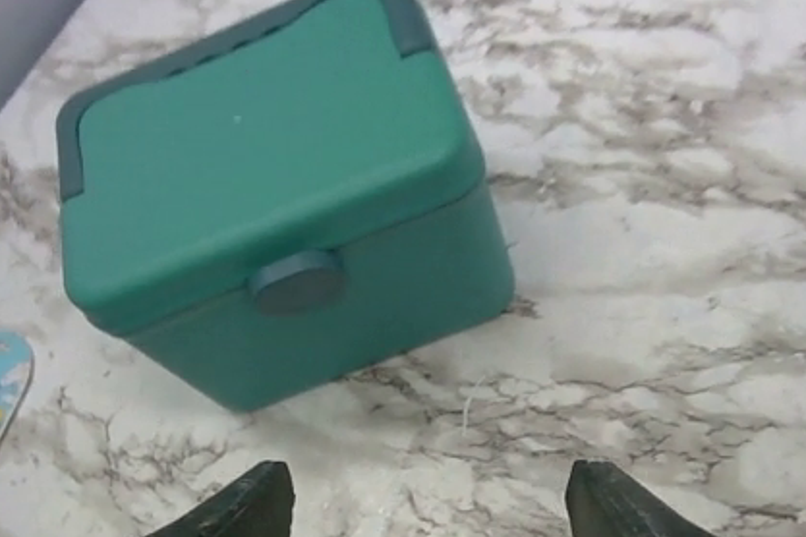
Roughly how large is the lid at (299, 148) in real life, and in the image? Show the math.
True size ≈ 20.4 cm
Opposite edges: (65, 253), (451, 81)
Size in pixels = √((451 - 65)² + (253 - 81)²) = 423 px
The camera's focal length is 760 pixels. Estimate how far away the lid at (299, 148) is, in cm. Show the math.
Depth = focal length × true size / size in pixels = 760 × 20.4 / 423 = 36.7 cm
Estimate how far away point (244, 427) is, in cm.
48.6
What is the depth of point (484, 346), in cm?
47.0
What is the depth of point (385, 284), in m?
0.402
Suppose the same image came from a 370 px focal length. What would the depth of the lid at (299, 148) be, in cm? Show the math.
Depth = focal length × true size / size in pixels = 370 × 20.4 / 423 = 17.8 cm
